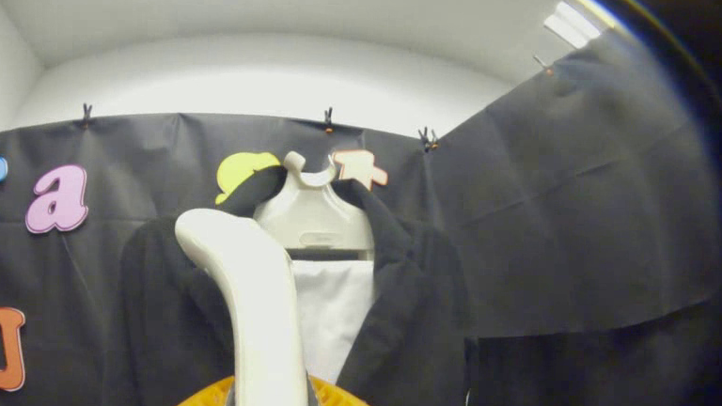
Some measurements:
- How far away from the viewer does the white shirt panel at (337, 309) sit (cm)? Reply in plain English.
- Looking through the camera, the white shirt panel at (337, 309) is about 26 centimetres away.
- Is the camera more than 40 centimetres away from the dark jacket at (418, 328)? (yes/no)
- no
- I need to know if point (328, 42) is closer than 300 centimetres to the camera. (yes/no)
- yes
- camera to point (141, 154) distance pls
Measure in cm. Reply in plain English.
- Point (141, 154) lies at roughly 64 centimetres from the camera.
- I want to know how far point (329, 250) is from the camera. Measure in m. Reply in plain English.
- In this image, the depth of point (329, 250) is roughly 0.31 metres.
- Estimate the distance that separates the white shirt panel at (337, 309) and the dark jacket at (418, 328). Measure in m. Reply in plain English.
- The distance from the white shirt panel at (337, 309) to the dark jacket at (418, 328) is 0.09 metres.
